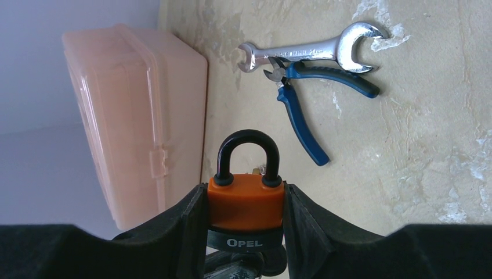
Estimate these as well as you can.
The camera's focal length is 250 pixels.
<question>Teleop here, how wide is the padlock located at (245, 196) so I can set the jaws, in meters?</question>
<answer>Roughly 0.040 m.</answer>
